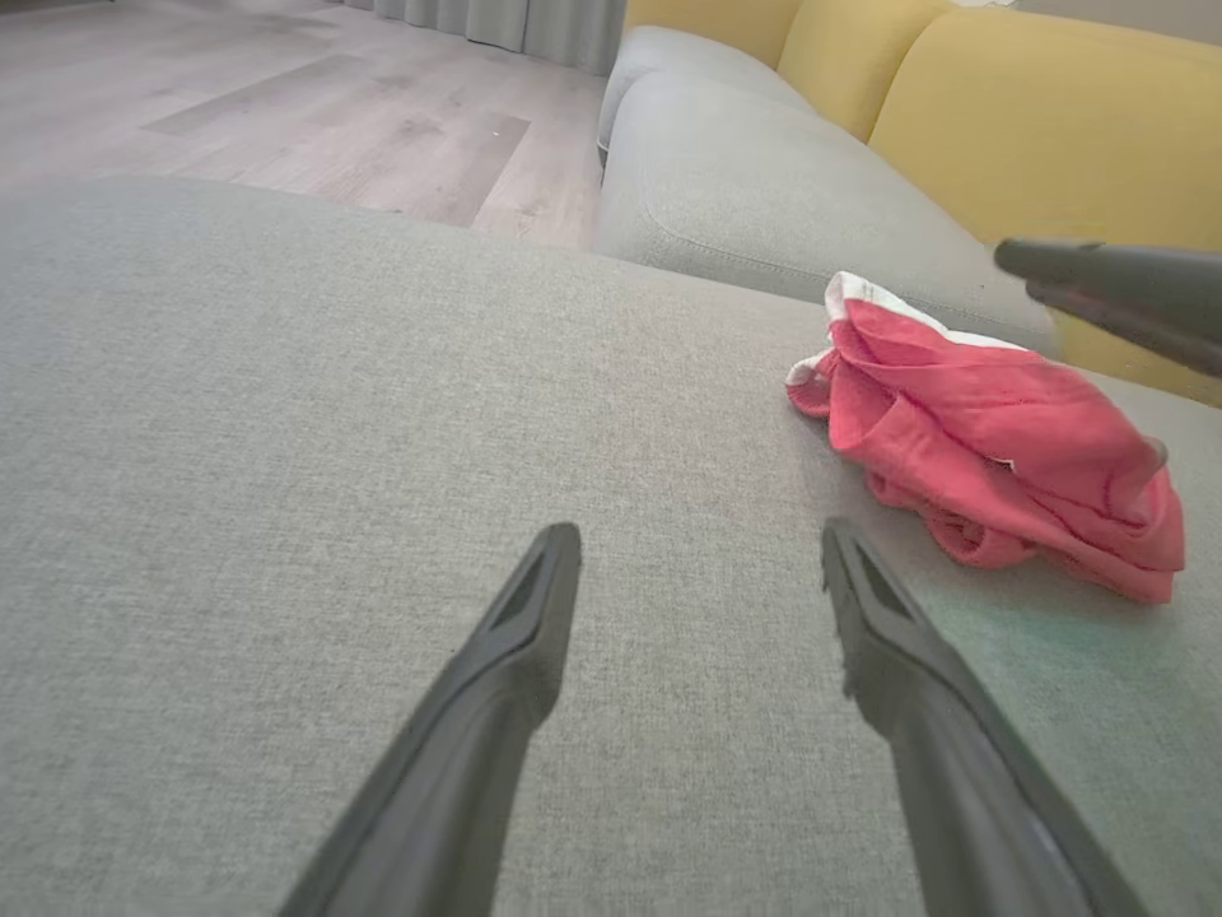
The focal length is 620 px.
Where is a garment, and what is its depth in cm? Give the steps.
Position in the image: (1004, 447)
Endpoints: (790, 368), (1184, 538)
Size in the image = sqrt((1184 - 790)^2 + (538 - 368)^2) = 429 px
Actual size ≈ 18.1 cm
Depth = focal length * actual size / size in the image = 620 * 18.1 / 429 = 26.2 cm
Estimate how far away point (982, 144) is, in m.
1.067
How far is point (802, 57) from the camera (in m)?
2.156
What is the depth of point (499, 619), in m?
0.084
